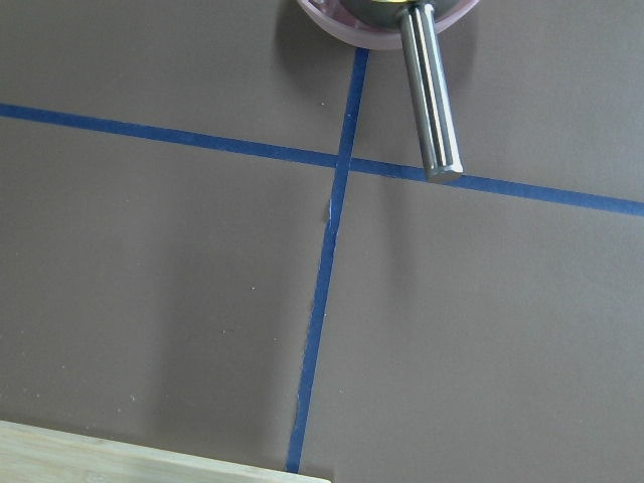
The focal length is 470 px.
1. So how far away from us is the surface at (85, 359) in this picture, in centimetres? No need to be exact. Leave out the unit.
35
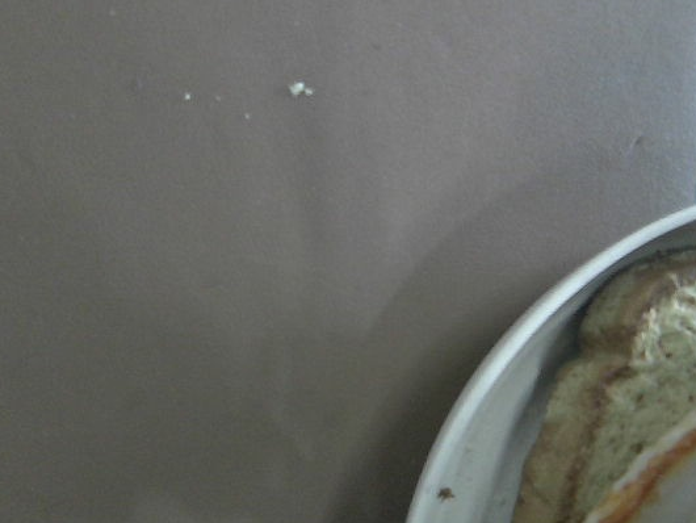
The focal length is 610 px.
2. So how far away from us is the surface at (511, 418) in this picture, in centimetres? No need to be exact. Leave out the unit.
16
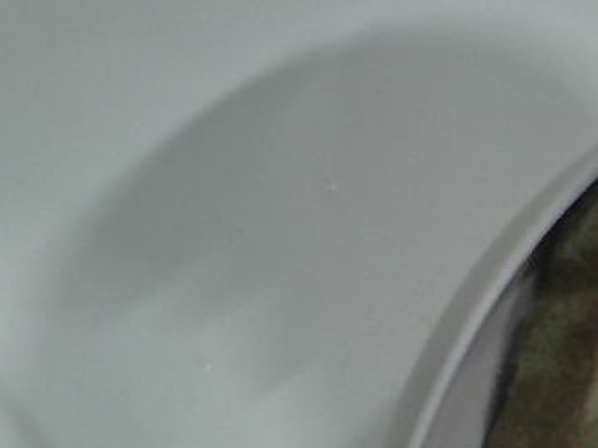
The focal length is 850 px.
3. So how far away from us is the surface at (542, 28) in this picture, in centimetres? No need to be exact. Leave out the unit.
21
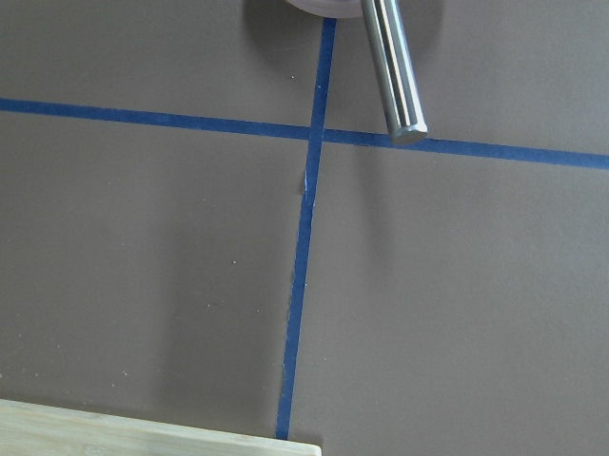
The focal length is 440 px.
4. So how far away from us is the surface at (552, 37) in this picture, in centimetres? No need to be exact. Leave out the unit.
32
